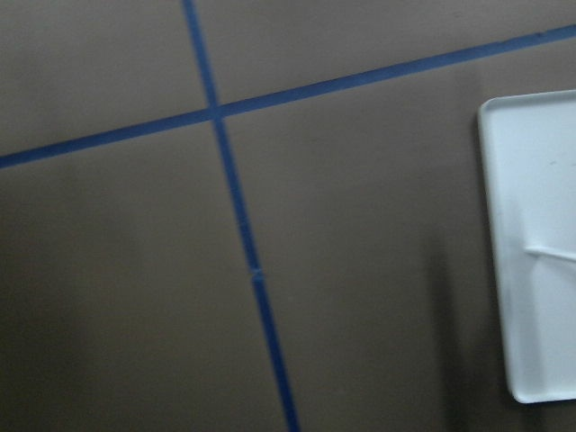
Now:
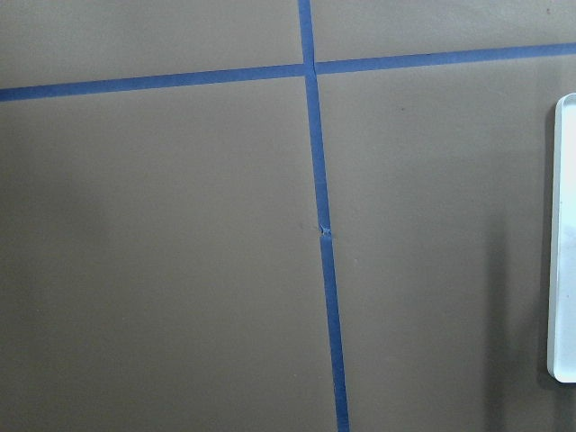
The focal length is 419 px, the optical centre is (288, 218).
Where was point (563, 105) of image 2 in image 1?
[486, 111]
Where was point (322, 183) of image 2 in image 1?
[244, 225]
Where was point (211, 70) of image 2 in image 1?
[120, 129]
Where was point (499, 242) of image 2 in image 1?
[437, 262]
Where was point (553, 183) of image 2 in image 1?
[487, 193]
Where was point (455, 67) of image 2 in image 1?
[365, 88]
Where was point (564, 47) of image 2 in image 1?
[479, 49]
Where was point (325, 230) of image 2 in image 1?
[255, 271]
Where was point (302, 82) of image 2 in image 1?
[210, 126]
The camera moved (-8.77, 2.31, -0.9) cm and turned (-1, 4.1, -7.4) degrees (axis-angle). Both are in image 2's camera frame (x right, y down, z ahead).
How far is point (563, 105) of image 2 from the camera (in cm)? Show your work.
In image 1: (486, 111)
Lens distortion: small
Corrected for the turn = (486, 111) rotated by (1, -4.1, 7.4) degrees = (463, 131)
Parallax in x = 463 − 563 = -100 px
Pixels from centre = 463 − 288 = 175 px
Depth = (focal length × move right − pixels from centre × move ahead) ÷ parallax = (419 × (-8.77) − 175 × (-0.9)) ÷ (-100) = (-3674.63 − (-157.5)) ÷ (-100) = -3517.13 ÷ (-100) = 35.2 cm
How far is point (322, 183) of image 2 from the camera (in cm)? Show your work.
In image 1: (244, 225)
Lens distortion: small
Corrected for the turn = (244, 225) rotated by (1, -4.1, 7.4) degrees = (213, 210)
Parallax in x = 213 − 322 = -109 px
Pixels from centre = 213 − 288 = -75 px
Depth = (focal length × move right − pixels from centre × move ahead) ÷ parallax = (419 × (-8.77) − (-75) × (-0.9)) ÷ (-109) = (-3674.63 − 67.5) ÷ (-109) = -3742.13 ÷ (-109) = 34.3 cm
